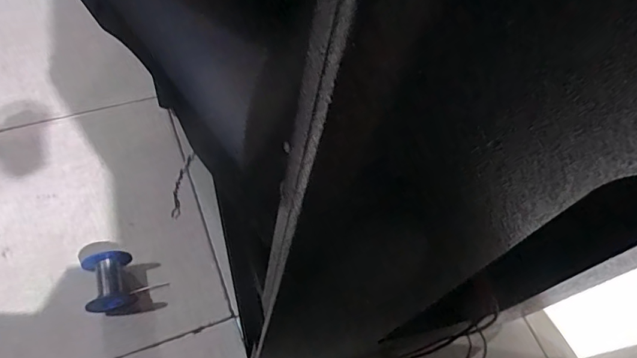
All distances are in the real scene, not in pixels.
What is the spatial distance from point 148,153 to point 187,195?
101 millimetres

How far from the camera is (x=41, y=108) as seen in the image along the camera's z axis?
71.2 centimetres

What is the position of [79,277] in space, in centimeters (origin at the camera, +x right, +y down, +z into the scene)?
(-31.9, 13.0, 61.9)

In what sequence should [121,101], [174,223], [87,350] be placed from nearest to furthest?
[87,350], [174,223], [121,101]

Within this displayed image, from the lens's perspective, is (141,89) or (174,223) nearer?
(174,223)

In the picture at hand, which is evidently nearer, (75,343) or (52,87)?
(75,343)

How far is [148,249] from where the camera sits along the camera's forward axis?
65.3 centimetres

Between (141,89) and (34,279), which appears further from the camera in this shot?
(141,89)

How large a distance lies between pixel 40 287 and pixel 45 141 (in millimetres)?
225

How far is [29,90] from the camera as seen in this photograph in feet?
2.36

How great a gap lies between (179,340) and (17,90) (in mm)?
462

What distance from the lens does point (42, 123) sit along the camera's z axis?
0.70 metres

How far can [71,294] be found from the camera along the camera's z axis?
607 millimetres

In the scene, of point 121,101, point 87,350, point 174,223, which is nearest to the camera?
point 87,350

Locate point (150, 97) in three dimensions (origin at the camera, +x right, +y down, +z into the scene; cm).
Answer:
(-27.2, -13.0, 75.3)

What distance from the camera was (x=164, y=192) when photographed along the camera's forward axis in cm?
68.9

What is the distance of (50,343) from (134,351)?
0.343 ft

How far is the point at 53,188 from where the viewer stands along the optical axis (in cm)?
66.1

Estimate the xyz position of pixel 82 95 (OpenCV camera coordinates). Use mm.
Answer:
(-377, -133, 739)

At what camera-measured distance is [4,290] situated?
598 millimetres

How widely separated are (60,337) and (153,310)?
0.378 feet

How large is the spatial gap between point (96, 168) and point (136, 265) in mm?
165

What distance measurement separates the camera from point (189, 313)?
24.71 inches
